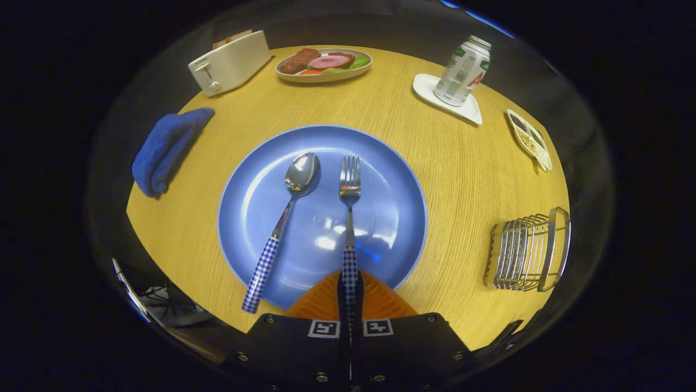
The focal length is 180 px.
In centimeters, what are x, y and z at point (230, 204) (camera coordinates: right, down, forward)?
(-12.3, 0.2, 15.0)

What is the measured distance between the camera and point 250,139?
8.14 inches

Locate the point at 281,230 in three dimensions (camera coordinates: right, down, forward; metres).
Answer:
(-0.065, 0.029, 0.153)

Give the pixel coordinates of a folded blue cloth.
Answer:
(166, 149)

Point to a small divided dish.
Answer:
[528,139]

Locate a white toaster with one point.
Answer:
[231,62]

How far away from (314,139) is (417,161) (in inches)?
5.01

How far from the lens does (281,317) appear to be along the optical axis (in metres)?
0.065

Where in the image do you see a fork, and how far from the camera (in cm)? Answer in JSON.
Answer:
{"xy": [349, 200], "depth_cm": 17.7}

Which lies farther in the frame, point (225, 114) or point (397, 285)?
point (225, 114)

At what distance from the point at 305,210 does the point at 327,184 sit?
0.038m

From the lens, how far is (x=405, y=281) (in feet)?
0.520

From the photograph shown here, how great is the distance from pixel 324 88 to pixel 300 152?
0.169 meters

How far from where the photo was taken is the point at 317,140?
18.7cm

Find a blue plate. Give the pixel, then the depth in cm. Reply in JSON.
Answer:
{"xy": [391, 179], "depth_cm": 18.3}

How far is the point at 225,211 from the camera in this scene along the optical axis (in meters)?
0.145

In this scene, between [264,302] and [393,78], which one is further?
[393,78]

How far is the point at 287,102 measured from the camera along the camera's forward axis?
0.231 meters

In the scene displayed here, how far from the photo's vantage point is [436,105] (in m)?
0.240

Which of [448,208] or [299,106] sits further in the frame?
[299,106]

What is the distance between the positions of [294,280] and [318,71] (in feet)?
1.244

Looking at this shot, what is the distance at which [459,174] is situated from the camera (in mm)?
202

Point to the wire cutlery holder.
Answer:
(527, 250)
